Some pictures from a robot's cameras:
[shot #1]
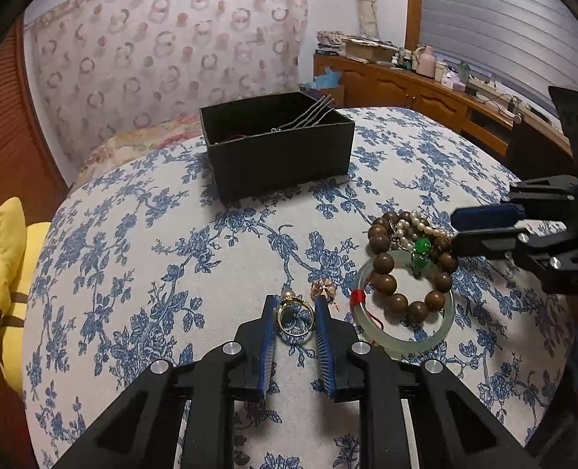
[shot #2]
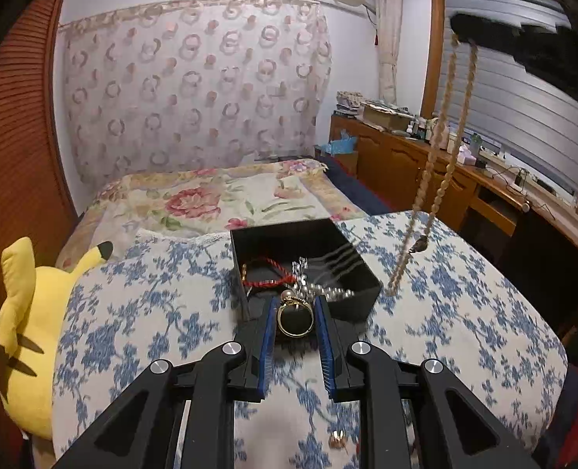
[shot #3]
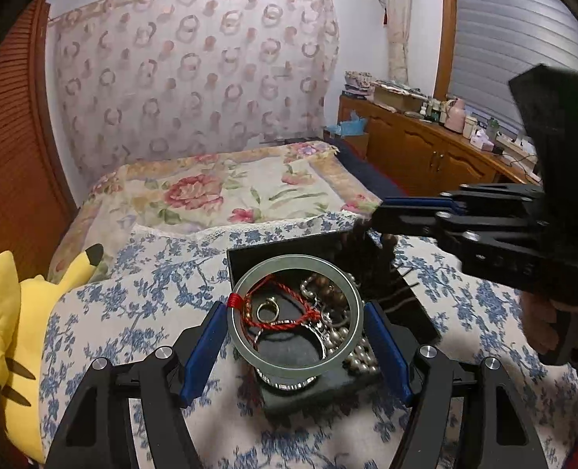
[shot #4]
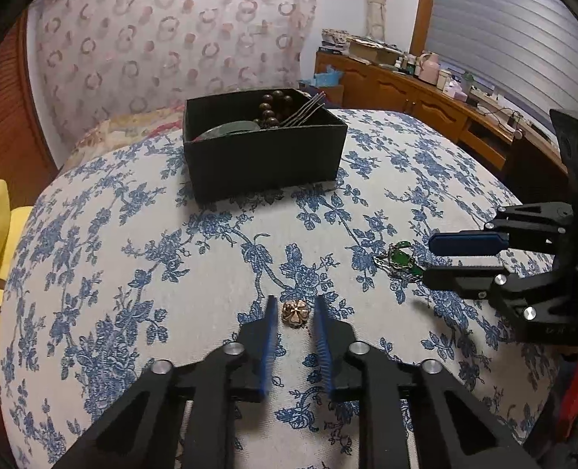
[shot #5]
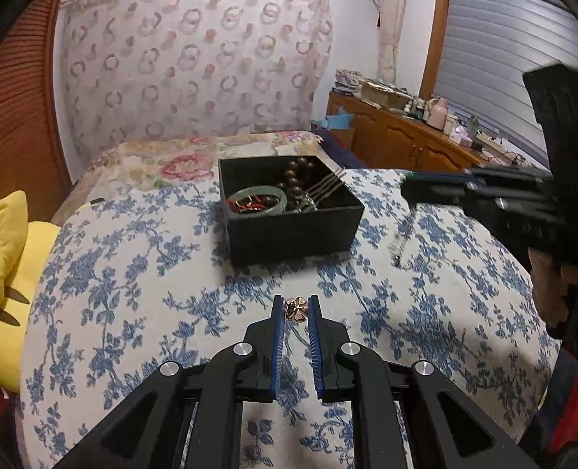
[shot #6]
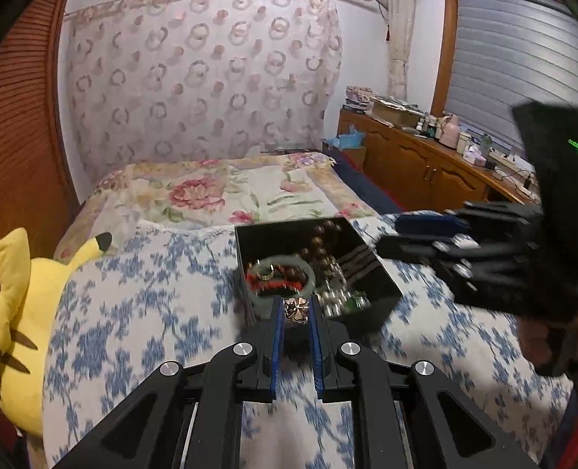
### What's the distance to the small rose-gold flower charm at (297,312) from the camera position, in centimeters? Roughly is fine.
13 centimeters

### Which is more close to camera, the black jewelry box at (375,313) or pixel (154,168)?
The black jewelry box at (375,313)

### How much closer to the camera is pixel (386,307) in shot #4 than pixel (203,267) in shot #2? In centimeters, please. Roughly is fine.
17 centimeters

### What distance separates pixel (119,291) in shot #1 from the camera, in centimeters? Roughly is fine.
14 centimeters

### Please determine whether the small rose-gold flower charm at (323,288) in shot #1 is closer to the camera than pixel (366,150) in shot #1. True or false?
True

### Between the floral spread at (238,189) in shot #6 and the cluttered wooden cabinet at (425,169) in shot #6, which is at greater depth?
The cluttered wooden cabinet

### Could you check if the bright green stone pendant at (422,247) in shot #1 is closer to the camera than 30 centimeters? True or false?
True

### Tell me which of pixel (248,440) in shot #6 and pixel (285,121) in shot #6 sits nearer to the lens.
Pixel (248,440) in shot #6

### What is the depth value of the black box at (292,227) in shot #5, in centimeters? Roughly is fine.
21 centimeters

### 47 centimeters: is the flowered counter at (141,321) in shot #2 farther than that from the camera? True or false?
False

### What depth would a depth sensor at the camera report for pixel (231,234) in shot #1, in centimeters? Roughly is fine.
18 centimeters

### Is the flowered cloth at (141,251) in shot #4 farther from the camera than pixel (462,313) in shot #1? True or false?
True

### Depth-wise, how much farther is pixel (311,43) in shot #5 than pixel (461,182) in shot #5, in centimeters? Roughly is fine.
147 centimeters

